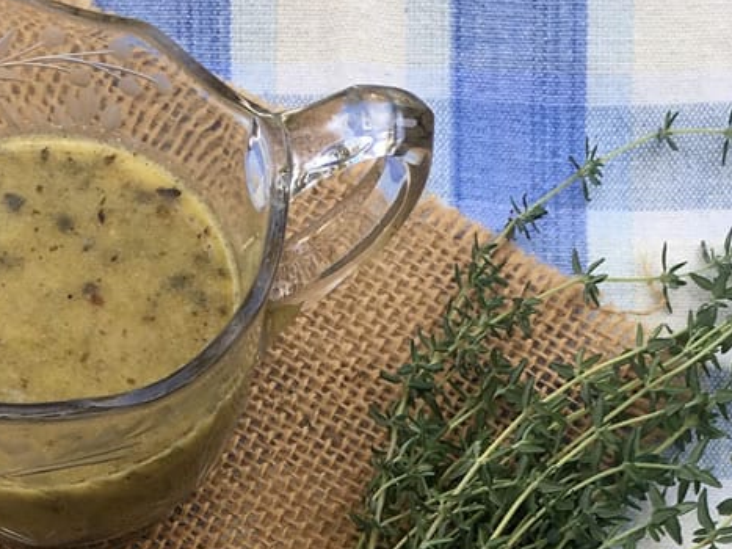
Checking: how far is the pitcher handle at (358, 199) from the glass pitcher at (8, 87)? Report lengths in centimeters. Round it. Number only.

7

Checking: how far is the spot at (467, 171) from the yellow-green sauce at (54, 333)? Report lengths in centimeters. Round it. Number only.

10

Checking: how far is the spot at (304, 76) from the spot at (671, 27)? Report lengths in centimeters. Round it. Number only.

7

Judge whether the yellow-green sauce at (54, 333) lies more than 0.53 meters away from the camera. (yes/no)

no

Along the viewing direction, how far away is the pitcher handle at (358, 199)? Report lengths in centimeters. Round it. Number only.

38

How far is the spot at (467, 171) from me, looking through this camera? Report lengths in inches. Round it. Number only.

17

